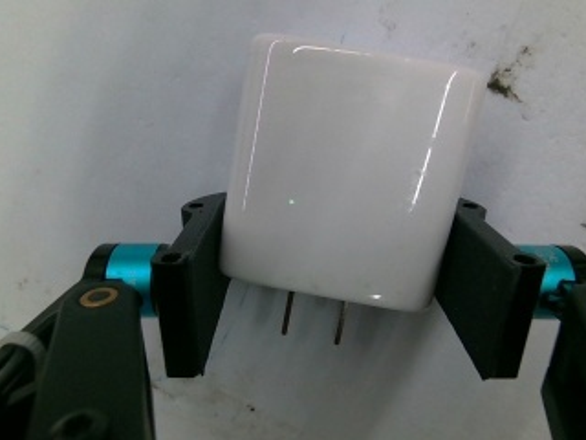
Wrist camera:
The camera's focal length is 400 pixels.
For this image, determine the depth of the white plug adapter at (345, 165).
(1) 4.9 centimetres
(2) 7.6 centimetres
(2) 7.6 centimetres
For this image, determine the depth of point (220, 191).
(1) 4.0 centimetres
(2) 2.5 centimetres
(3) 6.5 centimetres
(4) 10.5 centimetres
(4) 10.5 centimetres
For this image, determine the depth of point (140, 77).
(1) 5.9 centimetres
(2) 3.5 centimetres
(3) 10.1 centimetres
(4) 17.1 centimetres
(3) 10.1 centimetres
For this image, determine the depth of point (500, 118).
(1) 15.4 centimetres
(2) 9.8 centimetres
(2) 9.8 centimetres
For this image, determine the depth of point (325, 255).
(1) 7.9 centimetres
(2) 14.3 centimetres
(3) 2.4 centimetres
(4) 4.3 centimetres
(1) 7.9 centimetres
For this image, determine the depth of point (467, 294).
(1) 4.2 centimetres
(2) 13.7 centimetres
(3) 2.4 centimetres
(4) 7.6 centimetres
(4) 7.6 centimetres
